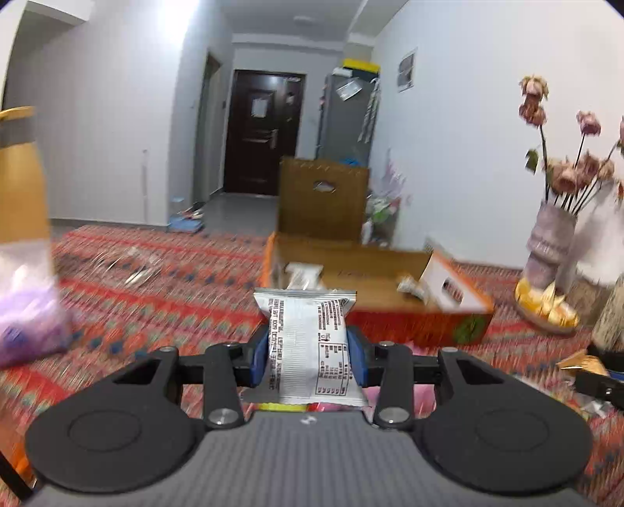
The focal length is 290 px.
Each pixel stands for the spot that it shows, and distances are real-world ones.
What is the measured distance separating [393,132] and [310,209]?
59.05 inches

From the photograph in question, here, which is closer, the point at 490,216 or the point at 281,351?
the point at 281,351

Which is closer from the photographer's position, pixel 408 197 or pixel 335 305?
pixel 335 305

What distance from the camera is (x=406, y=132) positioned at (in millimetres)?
1954

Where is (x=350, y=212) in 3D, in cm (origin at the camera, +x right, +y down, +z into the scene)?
(17.3, -20.5, 124.4)

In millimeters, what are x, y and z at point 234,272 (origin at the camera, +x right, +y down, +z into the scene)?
(-135, 21, 512)

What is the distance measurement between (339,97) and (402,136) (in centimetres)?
102.2

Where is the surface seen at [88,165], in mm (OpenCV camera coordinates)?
(-2258, -966, 2228)

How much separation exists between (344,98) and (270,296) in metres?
3.040

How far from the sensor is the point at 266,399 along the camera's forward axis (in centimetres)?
12.0

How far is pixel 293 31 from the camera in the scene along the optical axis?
3.257 m

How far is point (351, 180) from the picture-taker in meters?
1.229

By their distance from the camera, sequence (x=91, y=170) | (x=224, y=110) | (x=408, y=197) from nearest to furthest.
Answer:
(x=408, y=197) < (x=91, y=170) < (x=224, y=110)

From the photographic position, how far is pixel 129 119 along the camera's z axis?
212.6cm

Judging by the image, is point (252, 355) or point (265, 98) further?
point (265, 98)

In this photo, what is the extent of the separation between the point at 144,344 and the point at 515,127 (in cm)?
129.8

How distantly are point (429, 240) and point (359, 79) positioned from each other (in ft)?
6.712

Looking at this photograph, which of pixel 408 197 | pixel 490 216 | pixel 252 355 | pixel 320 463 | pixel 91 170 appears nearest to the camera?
pixel 320 463

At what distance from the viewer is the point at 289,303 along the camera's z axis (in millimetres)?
148

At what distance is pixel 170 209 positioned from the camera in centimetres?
261.1

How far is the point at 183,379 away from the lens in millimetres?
91

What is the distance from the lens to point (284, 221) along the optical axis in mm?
1232

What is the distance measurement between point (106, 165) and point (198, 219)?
3.806 feet
